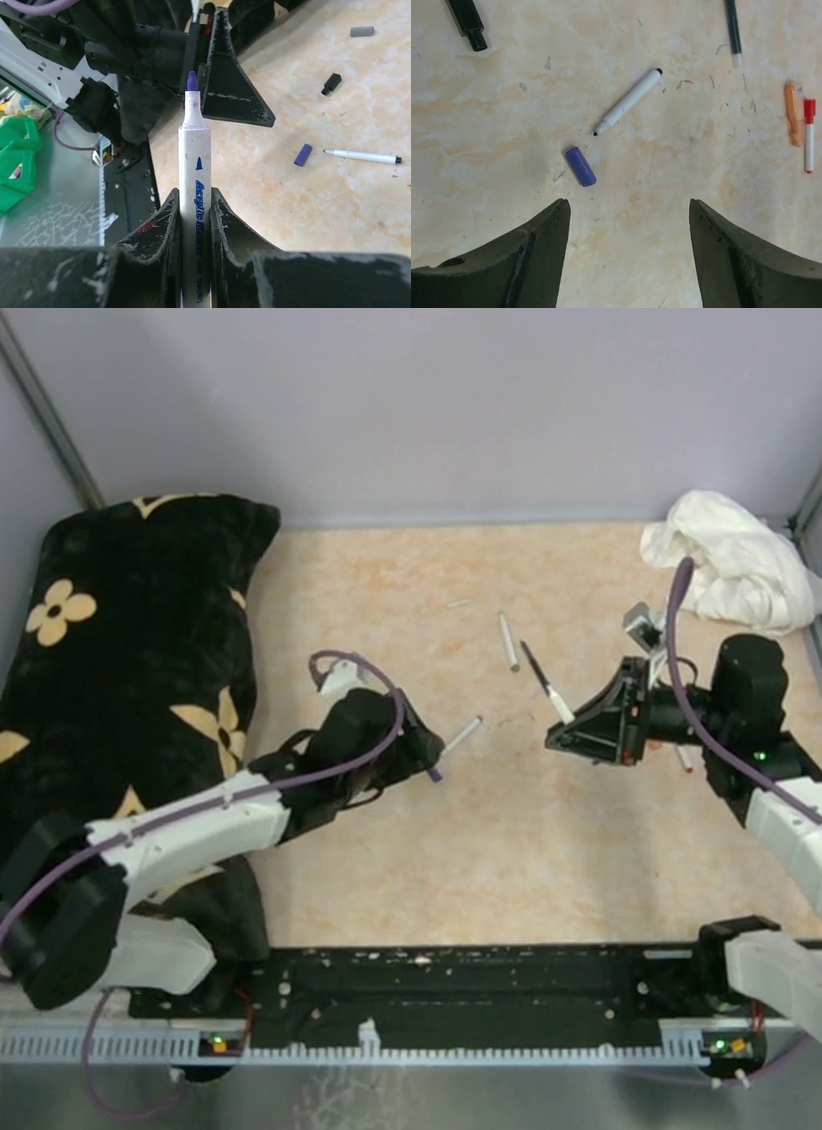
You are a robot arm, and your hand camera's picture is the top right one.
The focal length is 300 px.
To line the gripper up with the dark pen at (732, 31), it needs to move 11.0 cm to the right.
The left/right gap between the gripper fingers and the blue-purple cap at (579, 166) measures 3.6 cm to the left.
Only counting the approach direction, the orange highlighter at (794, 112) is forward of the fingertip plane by 21.1 cm.
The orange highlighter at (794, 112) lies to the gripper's right.
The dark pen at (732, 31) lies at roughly 30.7 cm from the camera.
